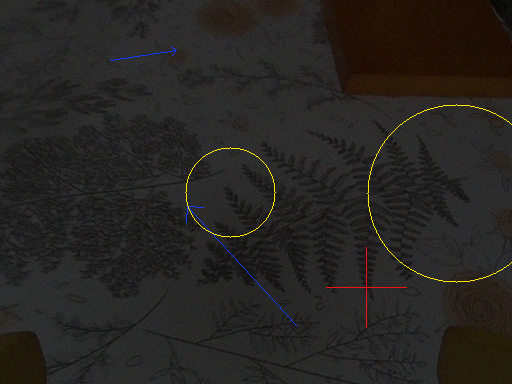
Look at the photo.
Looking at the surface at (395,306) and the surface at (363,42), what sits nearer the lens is the surface at (395,306).
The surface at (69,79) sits 10.5 in from the camera.
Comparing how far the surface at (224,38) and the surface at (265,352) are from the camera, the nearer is the surface at (265,352).
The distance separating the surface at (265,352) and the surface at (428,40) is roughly 8.8 in.
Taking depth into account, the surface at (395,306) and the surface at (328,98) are 5.2 in apart.
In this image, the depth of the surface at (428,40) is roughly 11.7 in.
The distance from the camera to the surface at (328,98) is 11.2 in.
